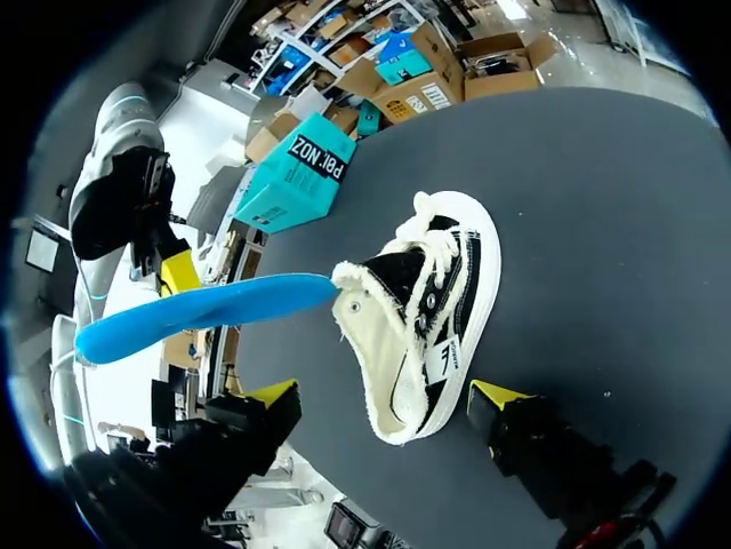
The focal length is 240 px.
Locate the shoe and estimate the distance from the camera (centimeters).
(428, 313), 17 centimeters
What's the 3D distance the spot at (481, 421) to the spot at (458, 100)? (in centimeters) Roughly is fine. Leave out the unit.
152
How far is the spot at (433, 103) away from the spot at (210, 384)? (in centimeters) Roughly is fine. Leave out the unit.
209
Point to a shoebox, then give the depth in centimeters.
(304, 167), 43 centimeters
